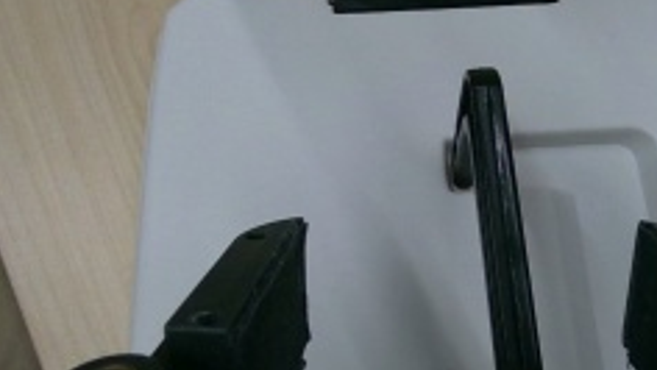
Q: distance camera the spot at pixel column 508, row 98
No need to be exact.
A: It's 17 centimetres away.
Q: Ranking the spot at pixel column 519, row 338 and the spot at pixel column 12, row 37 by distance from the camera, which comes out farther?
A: That would be the spot at pixel column 12, row 37.
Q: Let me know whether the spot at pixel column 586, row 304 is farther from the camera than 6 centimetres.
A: Yes.
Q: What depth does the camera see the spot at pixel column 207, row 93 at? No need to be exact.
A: The camera is 18 centimetres from the spot at pixel column 207, row 93.
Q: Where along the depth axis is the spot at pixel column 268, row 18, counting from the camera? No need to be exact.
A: Depth: 19 centimetres.
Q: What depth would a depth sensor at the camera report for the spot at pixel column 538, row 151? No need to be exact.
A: It's roughly 17 centimetres from the lens.
